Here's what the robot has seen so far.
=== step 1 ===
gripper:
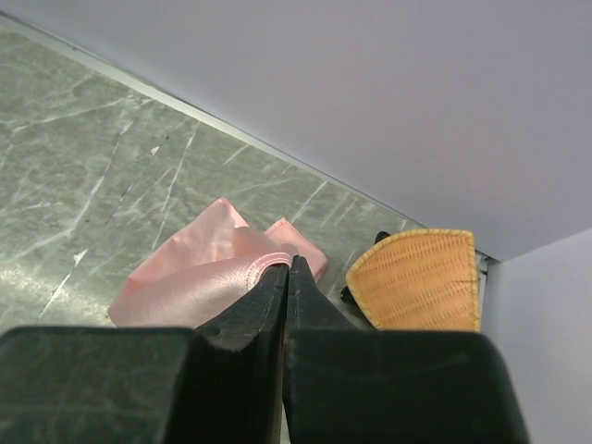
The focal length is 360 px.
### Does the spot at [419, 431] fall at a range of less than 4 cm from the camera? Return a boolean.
true

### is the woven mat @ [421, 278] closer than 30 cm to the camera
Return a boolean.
false

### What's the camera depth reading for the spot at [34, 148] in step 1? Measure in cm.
about 52.7 cm

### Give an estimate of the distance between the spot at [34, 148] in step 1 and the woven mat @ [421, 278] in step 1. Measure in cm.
about 61.6 cm

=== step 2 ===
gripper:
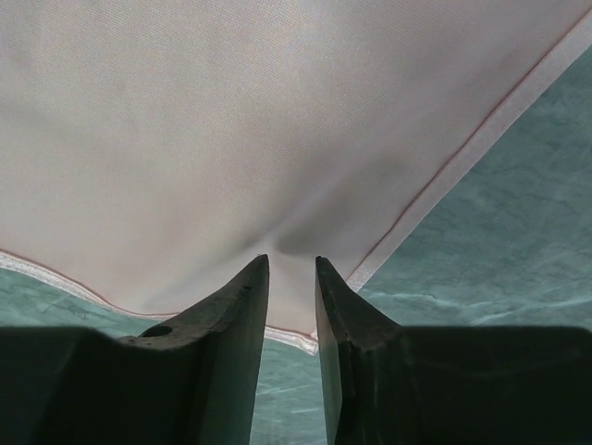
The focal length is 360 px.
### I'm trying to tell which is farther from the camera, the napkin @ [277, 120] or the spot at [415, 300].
the spot at [415, 300]

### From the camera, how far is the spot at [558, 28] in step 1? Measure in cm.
about 33.7 cm

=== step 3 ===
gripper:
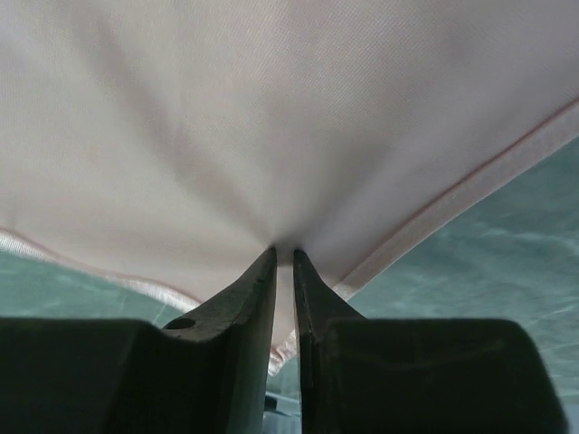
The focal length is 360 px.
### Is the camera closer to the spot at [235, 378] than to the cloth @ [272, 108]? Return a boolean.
true

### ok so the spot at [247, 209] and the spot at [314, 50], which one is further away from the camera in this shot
the spot at [247, 209]

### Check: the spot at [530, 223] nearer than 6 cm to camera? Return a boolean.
false

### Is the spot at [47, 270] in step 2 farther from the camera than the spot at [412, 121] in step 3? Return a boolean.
true

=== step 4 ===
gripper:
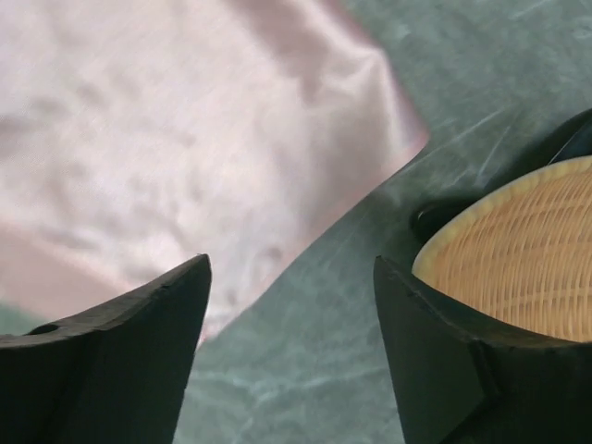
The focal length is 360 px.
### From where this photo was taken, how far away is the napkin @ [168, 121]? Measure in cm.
about 20.2 cm

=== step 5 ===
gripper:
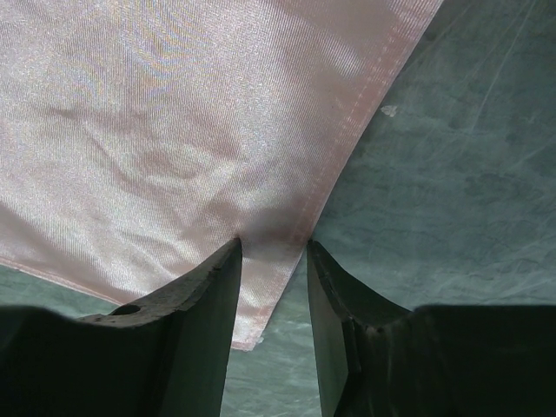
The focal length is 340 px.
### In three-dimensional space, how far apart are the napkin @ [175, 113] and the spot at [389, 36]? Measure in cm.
about 7.4 cm

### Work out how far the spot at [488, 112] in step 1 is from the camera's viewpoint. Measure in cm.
about 43.5 cm

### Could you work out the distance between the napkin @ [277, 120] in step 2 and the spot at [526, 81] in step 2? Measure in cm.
about 7.5 cm

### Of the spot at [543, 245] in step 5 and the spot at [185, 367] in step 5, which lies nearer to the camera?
the spot at [185, 367] in step 5

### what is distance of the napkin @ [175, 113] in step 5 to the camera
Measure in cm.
about 12.0 cm

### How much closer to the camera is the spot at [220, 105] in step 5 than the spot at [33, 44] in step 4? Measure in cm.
5.9 cm

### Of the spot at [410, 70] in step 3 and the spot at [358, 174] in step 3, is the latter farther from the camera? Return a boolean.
true

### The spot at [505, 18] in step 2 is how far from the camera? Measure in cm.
about 9.5 cm

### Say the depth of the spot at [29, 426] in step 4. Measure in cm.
about 5.7 cm

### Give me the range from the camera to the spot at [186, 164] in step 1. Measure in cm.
about 58.4 cm

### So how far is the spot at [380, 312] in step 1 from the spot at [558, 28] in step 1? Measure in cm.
about 39.1 cm

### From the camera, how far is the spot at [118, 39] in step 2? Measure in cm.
about 10.1 cm

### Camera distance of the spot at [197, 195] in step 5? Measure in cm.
about 14.1 cm

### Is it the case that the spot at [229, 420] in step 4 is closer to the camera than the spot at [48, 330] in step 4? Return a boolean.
false

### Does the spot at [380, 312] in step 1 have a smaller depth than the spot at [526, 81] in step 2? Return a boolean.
false

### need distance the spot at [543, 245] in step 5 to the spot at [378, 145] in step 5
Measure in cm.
about 8.5 cm

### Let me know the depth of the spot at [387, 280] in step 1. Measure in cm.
about 56.0 cm

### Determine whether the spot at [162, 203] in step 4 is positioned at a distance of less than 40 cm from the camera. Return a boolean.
true

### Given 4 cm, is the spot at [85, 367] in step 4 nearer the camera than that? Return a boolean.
false

